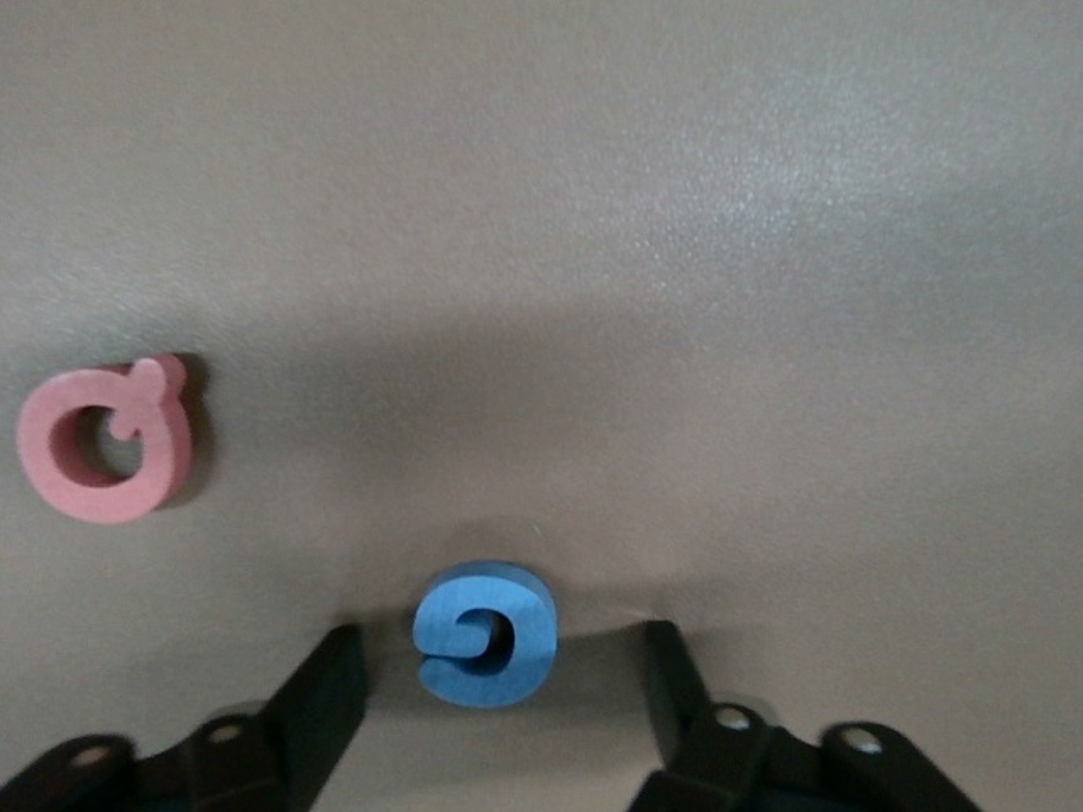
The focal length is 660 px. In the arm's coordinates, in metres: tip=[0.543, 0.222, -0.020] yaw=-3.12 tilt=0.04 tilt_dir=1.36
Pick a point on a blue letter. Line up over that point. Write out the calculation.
Blue letter: pixel (488, 633)
Spot straight below the gripper: (502, 646)
Gap right in the picture ≈ -0.002 m
Gap up in the picture ≈ 0.015 m
Picture right, in the arm's axes = (cos(yaw), sin(yaw)) = (cos(-3.12), sin(-3.12)) = (-1.000, -0.022)
Picture up, in the arm's axes = (-sin(yaw), cos(yaw)) = (0.022, -1.000)
Move = gap right · picture right + gap up · picture up = -0.002 · (-1.000, -0.022) + 0.015 · (0.022, -1.000) = (0.002, -0.015) m
New position = tip + move = (0.543, 0.222) + (0.002, -0.015) = (0.545, 0.207) m
Length of the move = √(0.002² + (-0.015)²) = 0.015 m
Lined up before moving (within 0.02 m)? 0.015 < 0.02, so yes
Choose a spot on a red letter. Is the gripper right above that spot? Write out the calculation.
Red letter: pixel (105, 442)
Spot straight below the gripper: (502, 646)
Gap right in the picture ≈ -0.084 m
Gap up in the picture ≈ 0.057 m
Picture right, in the arm's axes = (cos(yaw), sin(yaw)) = (cos(-3.12), sin(-3.12)) = (-1.000, -0.022)
Picture up, in the arm's axes = (-sin(yaw), cos(yaw)) = (0.022, -1.000)
Move = gap right · picture right + gap up · picture up = -0.084 · (-1.000, -0.022) + 0.057 · (0.022, -1.000) = (0.085, -0.055) m
New position = tip + move = (0.543, 0.222) + (0.085, -0.055) = (0.628, 0.167) m
Length of the move = √(0.085² + (-0.055)²) = 0.101 m
Lined up (within 0.02 m)? 0.101 ≥ 0.02, so no
